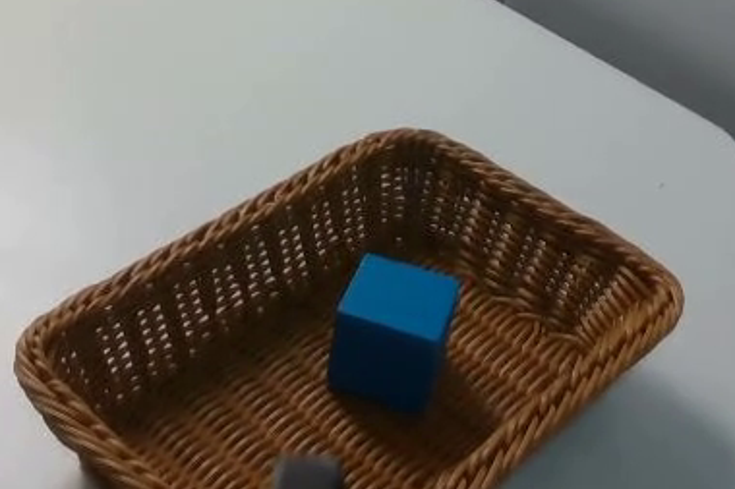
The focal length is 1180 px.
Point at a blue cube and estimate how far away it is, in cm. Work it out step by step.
Pixel: (393, 329)
Edges: (372, 401), (409, 263)
Size in pixels = sqrt((409 - 372)^2 + (401 - 263)^2) = 143 px
Actual size ≈ 7.1 cm
Depth = focal length * actual size / size in pixels = 1180 * 7.1 / 143 = 58.6 cm
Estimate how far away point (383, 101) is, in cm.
83.1
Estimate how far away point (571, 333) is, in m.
0.64
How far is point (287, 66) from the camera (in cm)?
85.7
